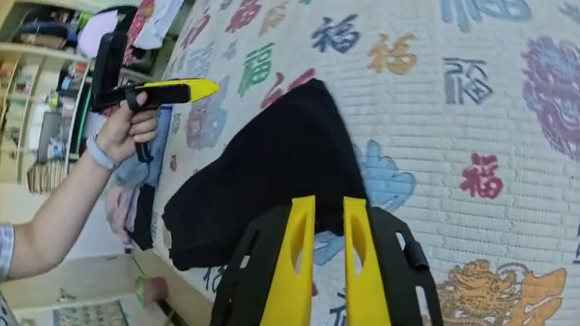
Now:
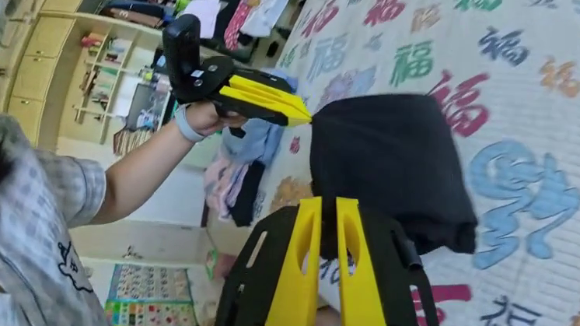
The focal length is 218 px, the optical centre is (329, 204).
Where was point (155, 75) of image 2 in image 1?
[60, 100]
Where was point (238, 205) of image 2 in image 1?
[136, 229]
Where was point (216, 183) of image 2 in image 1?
[116, 210]
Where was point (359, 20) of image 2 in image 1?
[223, 28]
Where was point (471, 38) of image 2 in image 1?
[306, 33]
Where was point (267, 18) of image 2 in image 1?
[157, 29]
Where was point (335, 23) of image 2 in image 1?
[205, 33]
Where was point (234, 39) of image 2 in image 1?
[128, 53]
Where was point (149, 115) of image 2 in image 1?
[57, 144]
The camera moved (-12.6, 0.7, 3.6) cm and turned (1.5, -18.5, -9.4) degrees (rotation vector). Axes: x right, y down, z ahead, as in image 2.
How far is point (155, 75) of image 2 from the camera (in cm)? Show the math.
Match in image 1: (60, 100)
Lens distortion: too large to triangulate
Depth by eye ≈ 150.6 cm
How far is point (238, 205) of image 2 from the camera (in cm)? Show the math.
Match in image 1: (136, 229)
Lens distortion: too large to triangulate
Depth by eye ≈ 64.9 cm
